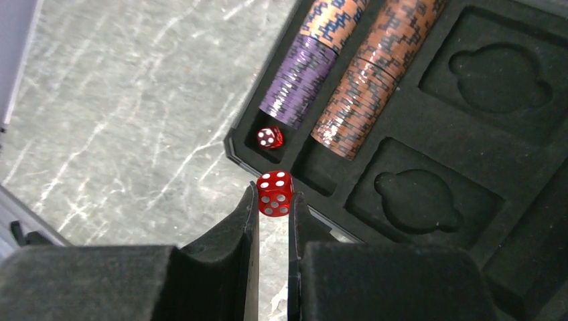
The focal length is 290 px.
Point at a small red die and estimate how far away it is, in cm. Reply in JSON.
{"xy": [274, 186], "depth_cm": 14.0}
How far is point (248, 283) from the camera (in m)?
0.079
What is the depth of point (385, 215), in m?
0.233
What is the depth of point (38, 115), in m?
0.433
